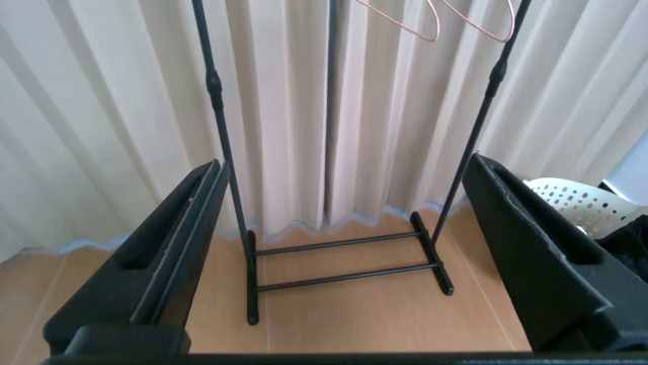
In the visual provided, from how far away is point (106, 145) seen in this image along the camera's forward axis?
1.070 metres

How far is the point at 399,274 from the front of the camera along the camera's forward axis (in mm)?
1335

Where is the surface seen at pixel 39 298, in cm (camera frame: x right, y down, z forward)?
(-107.8, 45.1, 125.7)

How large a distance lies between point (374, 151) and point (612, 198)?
0.896m

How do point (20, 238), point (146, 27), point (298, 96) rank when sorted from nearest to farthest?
1. point (146, 27)
2. point (298, 96)
3. point (20, 238)

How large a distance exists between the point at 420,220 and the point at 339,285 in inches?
19.00

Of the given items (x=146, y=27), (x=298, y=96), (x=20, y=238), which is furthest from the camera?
(x=20, y=238)

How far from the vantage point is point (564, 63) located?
3.602ft

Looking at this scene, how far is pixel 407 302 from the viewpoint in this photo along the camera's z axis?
124.4 centimetres

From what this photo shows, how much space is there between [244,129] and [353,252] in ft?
2.260

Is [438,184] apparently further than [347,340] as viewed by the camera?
Yes

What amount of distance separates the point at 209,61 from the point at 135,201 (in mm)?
790

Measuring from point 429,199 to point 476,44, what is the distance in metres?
0.736

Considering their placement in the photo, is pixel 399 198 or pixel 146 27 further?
pixel 399 198

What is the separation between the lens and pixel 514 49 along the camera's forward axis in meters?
1.035

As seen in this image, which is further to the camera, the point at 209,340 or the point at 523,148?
the point at 523,148

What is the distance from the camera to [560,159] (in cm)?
147.8

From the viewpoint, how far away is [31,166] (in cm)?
108.7

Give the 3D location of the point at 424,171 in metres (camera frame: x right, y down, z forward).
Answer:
(0.420, -0.038, 1.353)

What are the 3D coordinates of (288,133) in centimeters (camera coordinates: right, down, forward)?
(-11.7, -16.8, 116.8)

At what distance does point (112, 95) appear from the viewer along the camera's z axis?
929mm

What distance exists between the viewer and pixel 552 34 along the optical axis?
1.041 meters

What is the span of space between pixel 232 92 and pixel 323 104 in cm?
28.0
